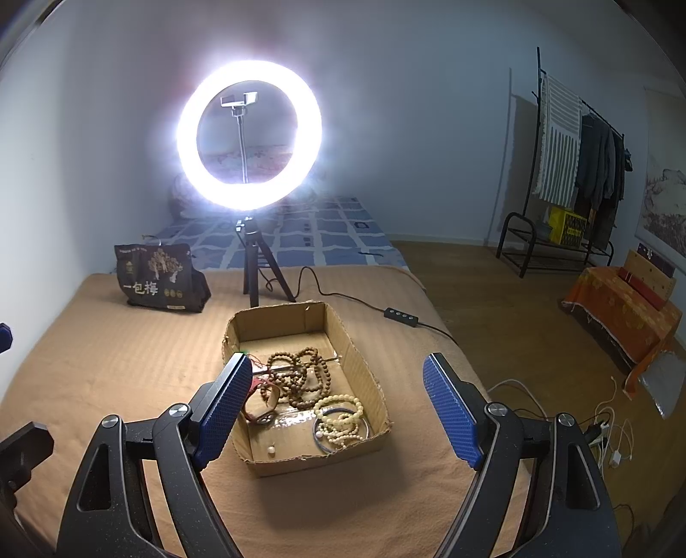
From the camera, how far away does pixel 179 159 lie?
371 mm

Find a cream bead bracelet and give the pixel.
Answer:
(341, 419)

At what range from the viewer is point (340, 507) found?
0.210 m

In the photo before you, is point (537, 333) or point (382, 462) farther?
point (537, 333)

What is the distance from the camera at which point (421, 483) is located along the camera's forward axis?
0.768 feet

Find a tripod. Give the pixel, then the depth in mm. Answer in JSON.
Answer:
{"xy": [251, 259], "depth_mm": 459}

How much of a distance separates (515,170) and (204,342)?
7.415 ft

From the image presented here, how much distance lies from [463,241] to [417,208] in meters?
0.494

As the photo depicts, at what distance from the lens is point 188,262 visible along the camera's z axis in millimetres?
455

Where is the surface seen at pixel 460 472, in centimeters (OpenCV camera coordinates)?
(15.2, 23.2, 24.0)

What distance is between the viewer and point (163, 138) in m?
0.888

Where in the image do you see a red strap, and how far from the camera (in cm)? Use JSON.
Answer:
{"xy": [260, 406], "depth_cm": 32.2}

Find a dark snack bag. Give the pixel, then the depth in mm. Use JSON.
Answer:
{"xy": [159, 279], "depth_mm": 469}

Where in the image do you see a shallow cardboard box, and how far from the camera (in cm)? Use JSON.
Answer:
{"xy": [360, 365], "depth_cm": 33.9}

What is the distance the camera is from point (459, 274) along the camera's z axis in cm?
146.1

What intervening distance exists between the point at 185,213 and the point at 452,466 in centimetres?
134.6

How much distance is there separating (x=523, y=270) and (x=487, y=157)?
33.88 inches

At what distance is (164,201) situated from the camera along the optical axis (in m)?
1.014

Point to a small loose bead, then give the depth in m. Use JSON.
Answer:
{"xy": [271, 450], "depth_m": 0.262}

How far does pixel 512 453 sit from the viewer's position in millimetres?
52

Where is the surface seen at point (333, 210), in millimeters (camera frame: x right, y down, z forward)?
(-20, -369, 1275)

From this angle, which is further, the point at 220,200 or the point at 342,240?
the point at 342,240

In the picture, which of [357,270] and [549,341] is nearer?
[357,270]
